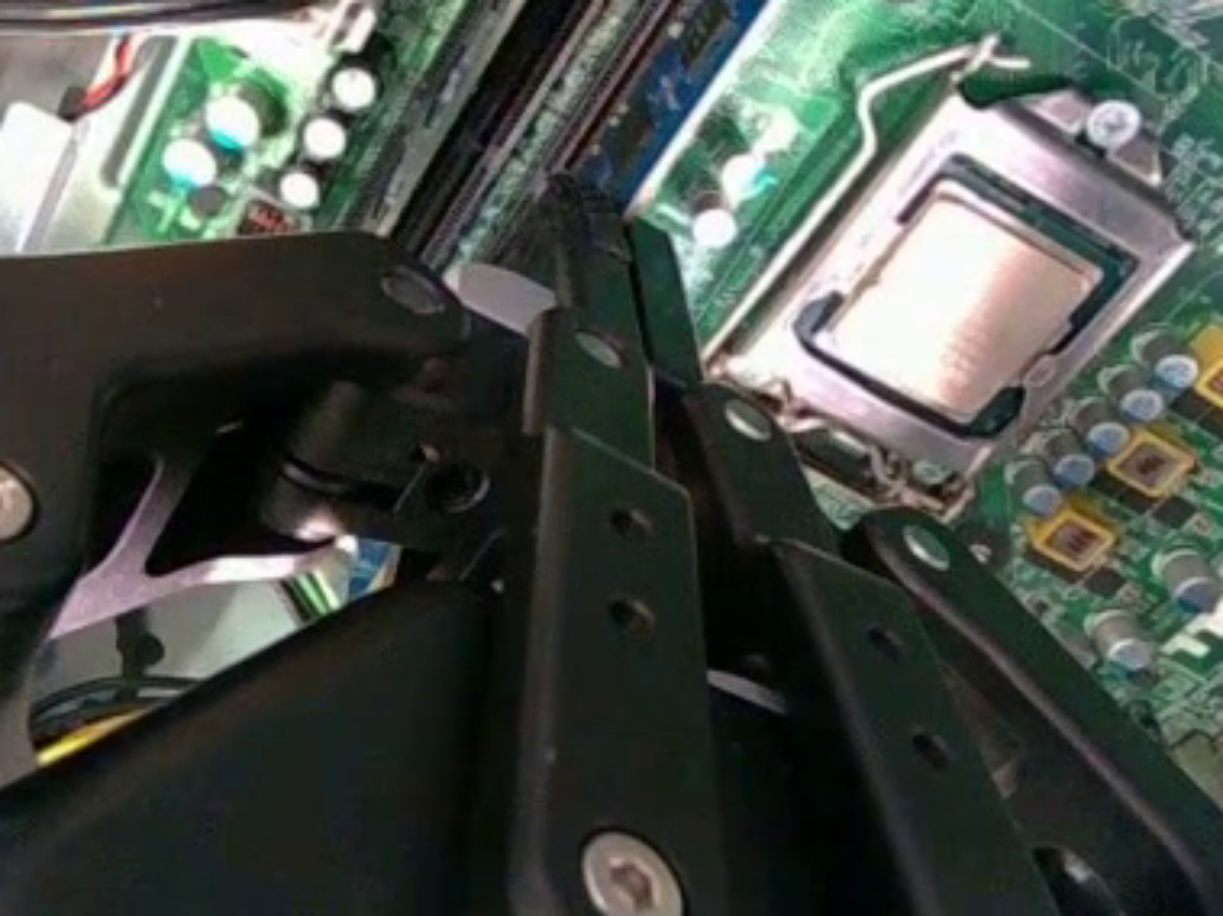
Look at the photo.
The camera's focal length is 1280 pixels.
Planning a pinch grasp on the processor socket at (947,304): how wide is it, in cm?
5.6 cm wide.

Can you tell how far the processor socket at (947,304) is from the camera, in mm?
193 mm from the camera.

